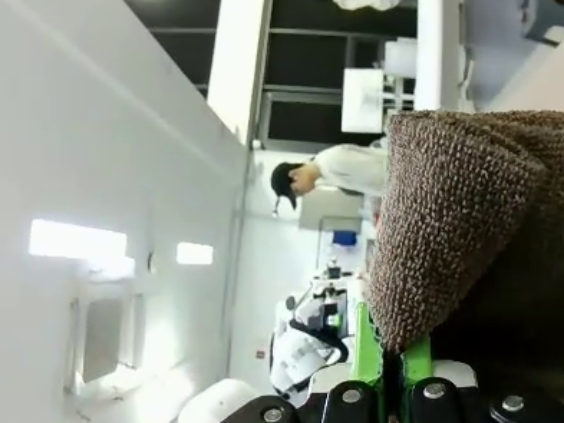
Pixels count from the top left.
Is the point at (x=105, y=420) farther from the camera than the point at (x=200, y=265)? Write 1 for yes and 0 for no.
0
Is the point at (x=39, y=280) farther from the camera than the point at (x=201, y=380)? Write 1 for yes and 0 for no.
0
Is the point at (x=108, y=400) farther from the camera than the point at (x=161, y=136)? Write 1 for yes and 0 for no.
0
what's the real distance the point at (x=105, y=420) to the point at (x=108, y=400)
Approximately 0.13 m.
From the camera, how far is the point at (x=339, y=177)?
Approximately 2.56 m.
